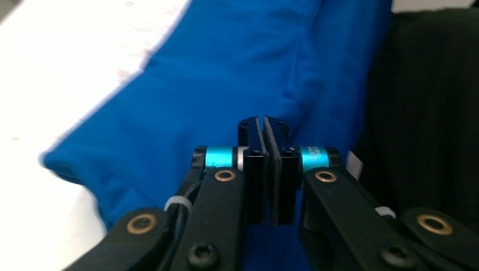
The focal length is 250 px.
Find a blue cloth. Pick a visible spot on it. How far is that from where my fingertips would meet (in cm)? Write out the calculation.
Where the fingertips would meet: at (260, 151), depth ≈ 11.4 cm
Blue cloth: at (257, 58), depth ≈ 17.8 cm
Forward = object depth − fingertip depth = 17.8 − 11.4 = 6.4 cm
Right of the fingertips ≈ 0.3 cm
Down from the fingertips ≈ -6.4 cm
Distance = √(forward² + right² + down²) = √(6.4² + 0.3² + (-6.4)²) = 9.1 cm
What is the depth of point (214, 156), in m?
0.089
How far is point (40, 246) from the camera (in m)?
0.165
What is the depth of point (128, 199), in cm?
13.6
